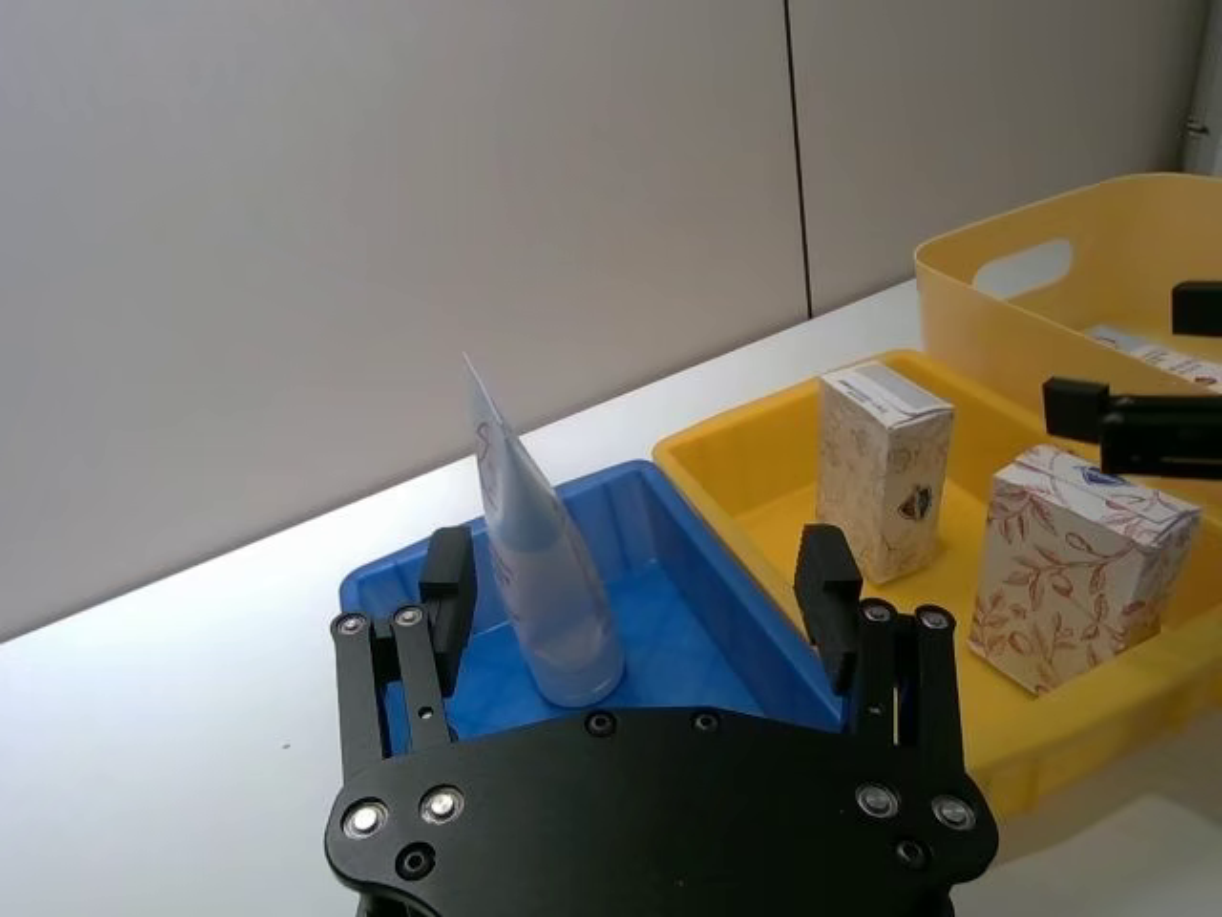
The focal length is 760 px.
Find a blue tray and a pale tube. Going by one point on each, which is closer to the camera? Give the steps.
Blue tray: pixel (697, 564), depth ≈ 35.7 cm
Pale tube: pixel (531, 553), depth ≈ 30.3 cm
Depths: 30.3 < 35.7
Closer: pale tube
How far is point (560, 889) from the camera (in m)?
0.096
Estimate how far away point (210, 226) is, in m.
0.444
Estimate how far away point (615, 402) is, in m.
0.615
